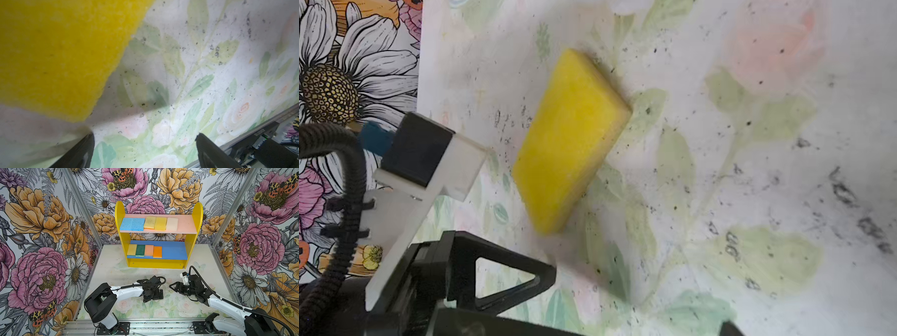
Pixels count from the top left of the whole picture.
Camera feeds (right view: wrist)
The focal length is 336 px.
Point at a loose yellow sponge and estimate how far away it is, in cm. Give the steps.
Pixel: (570, 138)
Opposite edges: (525, 208), (604, 73)
Apparent span = sqrt((604 - 525)^2 + (208 - 73)^2) = 156 px
True span: about 11.8 cm
Depth = focal length * true span / apparent span = 336 * 11.8 / 156 = 25.4 cm
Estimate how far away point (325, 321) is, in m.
0.162
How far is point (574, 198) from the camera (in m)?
0.245
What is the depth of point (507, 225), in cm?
33.6
